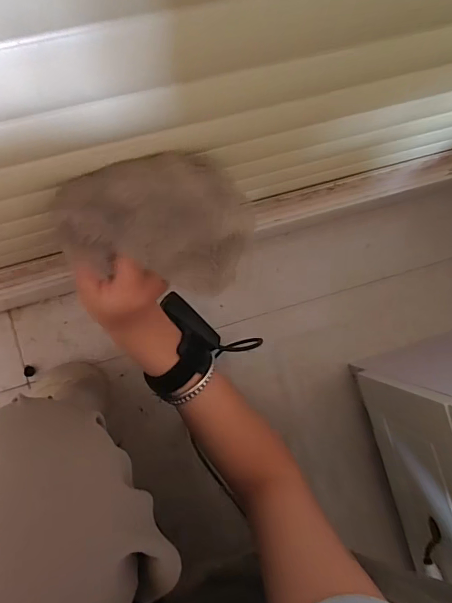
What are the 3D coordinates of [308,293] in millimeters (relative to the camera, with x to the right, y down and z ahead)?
(122, -12, 608)

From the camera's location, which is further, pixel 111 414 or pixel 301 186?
pixel 111 414

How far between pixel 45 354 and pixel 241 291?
28.6 cm

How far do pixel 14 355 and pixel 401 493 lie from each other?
54.7 cm

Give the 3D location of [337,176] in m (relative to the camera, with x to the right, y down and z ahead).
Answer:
(0.114, -0.128, 0.413)

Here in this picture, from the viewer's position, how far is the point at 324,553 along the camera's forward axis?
314 mm

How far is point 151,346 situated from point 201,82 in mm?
223

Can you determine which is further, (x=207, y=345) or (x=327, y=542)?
(x=207, y=345)

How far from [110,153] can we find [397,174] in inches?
14.64

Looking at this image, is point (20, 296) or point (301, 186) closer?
point (301, 186)

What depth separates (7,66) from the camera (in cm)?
12.5

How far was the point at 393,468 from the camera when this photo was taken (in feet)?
1.777

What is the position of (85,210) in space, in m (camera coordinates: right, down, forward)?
(-0.076, -0.050, 0.217)

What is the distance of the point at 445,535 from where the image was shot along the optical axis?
460mm

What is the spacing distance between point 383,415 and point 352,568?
0.245 meters

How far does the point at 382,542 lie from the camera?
0.666m

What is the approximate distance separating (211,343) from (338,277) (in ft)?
0.991

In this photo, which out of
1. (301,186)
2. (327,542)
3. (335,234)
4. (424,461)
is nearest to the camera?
(327,542)

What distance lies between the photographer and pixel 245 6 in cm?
13.2

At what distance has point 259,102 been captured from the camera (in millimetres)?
207

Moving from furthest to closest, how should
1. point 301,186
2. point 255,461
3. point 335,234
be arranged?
point 335,234 → point 301,186 → point 255,461

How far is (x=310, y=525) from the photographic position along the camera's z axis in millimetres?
334

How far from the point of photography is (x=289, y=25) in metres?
0.152
